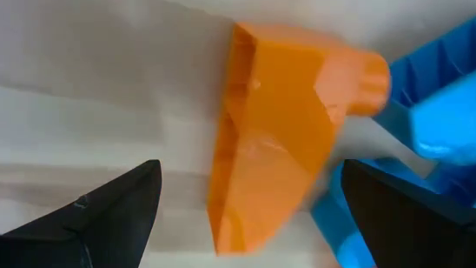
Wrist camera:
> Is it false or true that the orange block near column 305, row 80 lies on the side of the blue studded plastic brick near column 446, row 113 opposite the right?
true
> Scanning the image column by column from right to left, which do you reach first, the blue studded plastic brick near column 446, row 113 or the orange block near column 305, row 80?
the blue studded plastic brick
